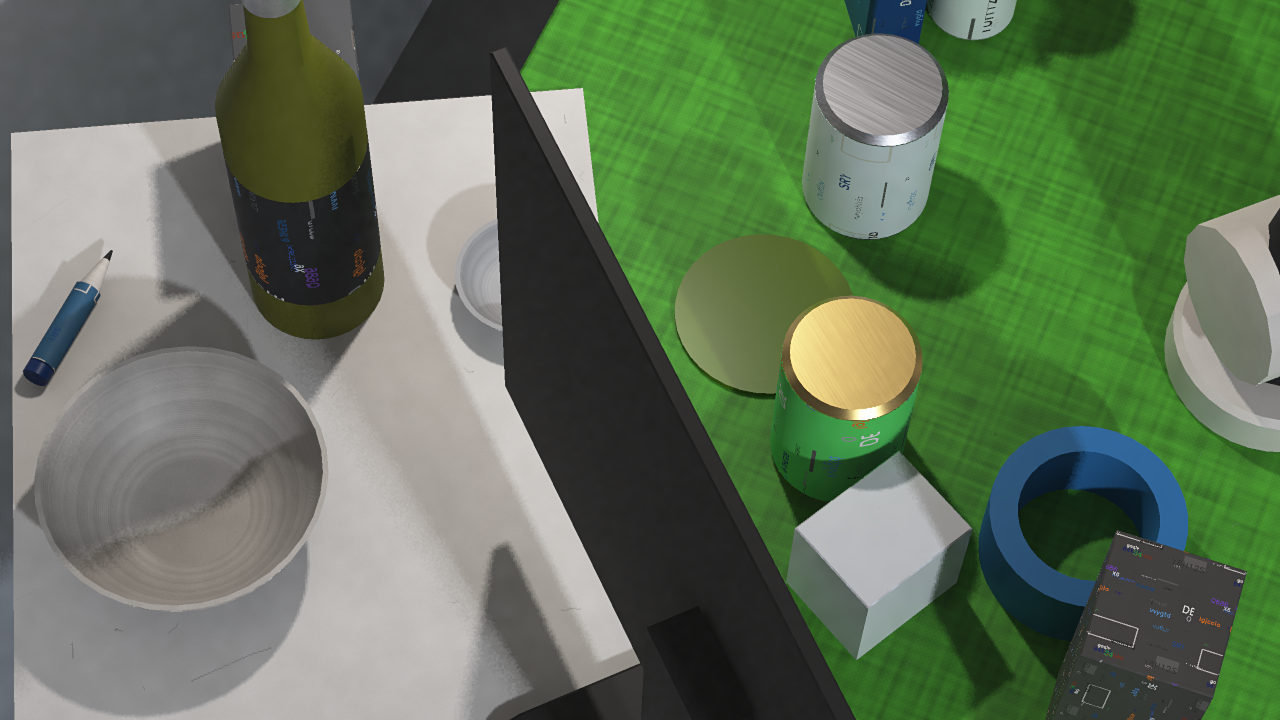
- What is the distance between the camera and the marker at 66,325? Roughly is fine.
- roughly 5 feet
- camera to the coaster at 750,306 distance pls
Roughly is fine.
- roughly 5 feet
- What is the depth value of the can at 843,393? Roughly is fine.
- roughly 5 feet
